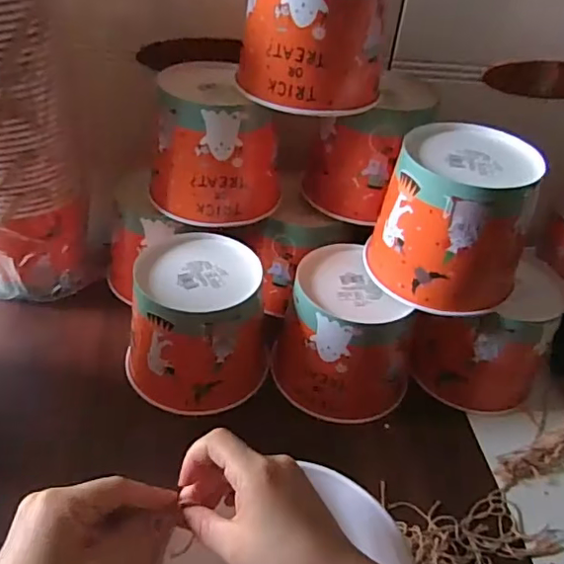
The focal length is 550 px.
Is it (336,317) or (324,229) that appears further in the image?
(324,229)

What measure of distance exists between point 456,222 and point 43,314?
495 millimetres

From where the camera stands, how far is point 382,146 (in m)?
0.61

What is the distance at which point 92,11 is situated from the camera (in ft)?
3.42

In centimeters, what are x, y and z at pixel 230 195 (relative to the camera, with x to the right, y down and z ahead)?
(-5.8, -9.7, 61.9)

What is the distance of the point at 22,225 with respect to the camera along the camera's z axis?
0.63 metres

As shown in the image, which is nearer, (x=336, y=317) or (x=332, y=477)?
(x=332, y=477)

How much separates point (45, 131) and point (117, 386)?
0.950 ft

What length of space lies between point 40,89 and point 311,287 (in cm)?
33.7

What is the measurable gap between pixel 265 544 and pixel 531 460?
40.1 centimetres

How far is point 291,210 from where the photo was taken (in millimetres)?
722

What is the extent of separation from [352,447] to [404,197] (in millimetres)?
266

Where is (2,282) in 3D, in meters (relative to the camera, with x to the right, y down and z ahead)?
(-0.344, 0.000, 0.678)

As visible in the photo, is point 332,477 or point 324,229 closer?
point 332,477

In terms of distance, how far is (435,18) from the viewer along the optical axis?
2.620 ft

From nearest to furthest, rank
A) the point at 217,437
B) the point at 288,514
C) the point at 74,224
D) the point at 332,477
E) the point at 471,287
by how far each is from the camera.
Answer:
the point at 288,514
the point at 217,437
the point at 332,477
the point at 471,287
the point at 74,224

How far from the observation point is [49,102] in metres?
0.57

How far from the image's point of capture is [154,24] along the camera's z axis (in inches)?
42.07

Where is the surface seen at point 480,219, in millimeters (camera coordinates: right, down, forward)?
(178, -56, 494)

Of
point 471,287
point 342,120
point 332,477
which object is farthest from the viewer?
point 342,120

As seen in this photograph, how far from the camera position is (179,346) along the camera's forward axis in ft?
1.81

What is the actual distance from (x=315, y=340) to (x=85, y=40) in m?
0.83

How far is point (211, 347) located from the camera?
1.811ft
